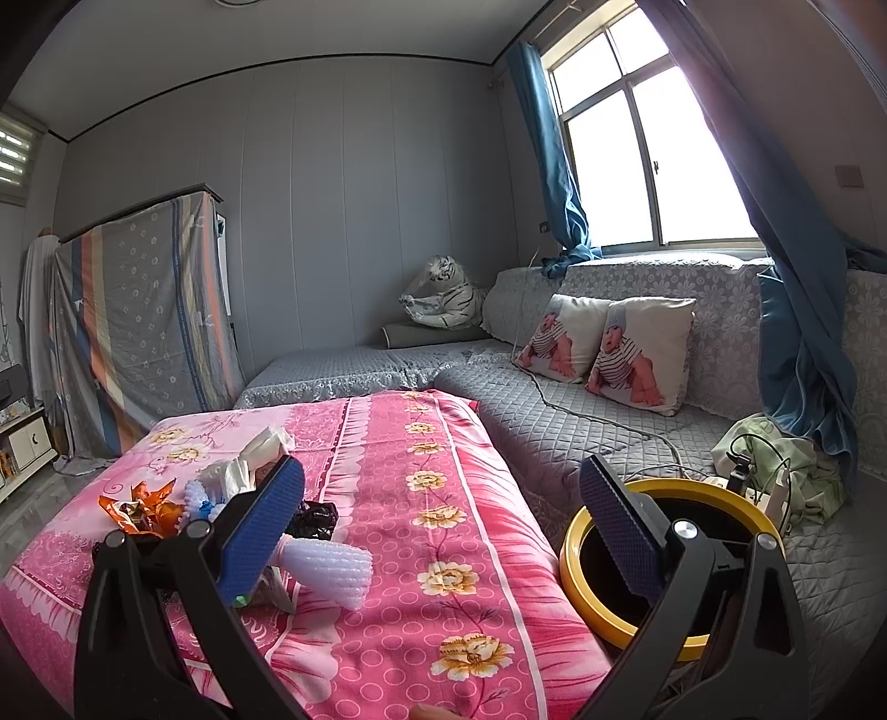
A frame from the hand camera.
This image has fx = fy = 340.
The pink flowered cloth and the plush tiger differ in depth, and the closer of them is the pink flowered cloth.
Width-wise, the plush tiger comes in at 52 centimetres.
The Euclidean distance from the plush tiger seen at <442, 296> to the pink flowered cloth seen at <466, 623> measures 222 centimetres.
